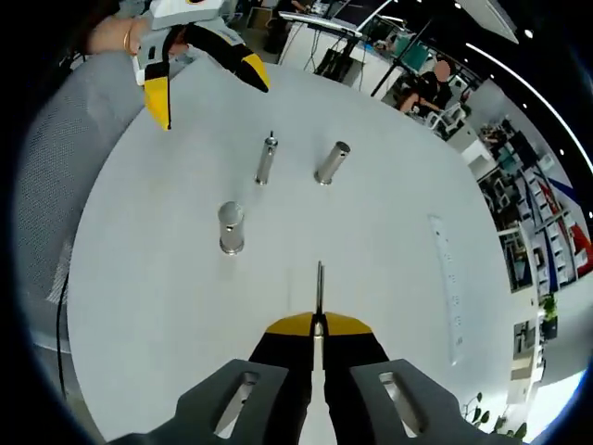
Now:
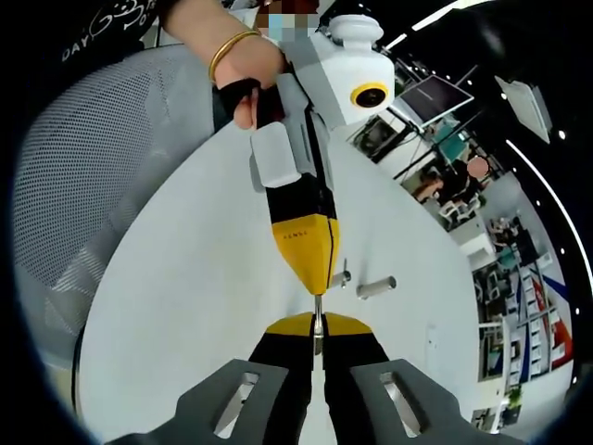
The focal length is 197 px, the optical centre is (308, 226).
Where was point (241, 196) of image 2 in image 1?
[173, 131]
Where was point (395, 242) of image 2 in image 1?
[357, 132]
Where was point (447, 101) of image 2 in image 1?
[377, 2]
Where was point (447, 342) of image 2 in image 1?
[461, 236]
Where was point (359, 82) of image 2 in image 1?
out of view
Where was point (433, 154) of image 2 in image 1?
[398, 69]
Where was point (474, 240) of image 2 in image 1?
[470, 148]
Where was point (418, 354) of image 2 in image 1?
[427, 248]
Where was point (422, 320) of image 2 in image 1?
[420, 208]
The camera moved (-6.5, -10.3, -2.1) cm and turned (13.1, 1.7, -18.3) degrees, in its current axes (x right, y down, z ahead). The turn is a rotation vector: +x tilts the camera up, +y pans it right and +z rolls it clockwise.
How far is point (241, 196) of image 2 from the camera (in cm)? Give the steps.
In image 1: (173, 131)
Lens distortion: too large to triangulate
Estimated depth ≈ 26.2 cm
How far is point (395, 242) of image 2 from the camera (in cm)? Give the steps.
In image 1: (357, 132)
Lens distortion: too large to triangulate
Estimated depth ≈ 41.5 cm
